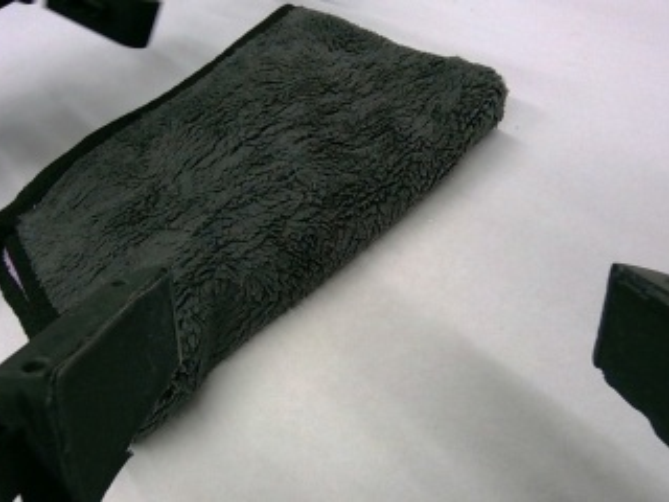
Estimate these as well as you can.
In this image, is pixel 245,38 over 19cm away from the camera?
yes
I'm checking: pixel 86,383 further than 14cm from the camera?
no
Between pixel 124,214 and pixel 509,346, what's the distance?
15.8cm
